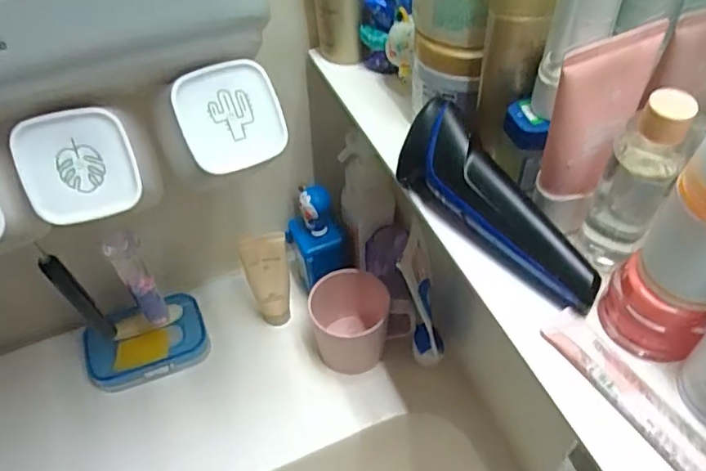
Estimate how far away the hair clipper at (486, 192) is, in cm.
33.4
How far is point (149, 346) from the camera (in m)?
0.570
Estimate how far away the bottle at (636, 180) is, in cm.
30.9
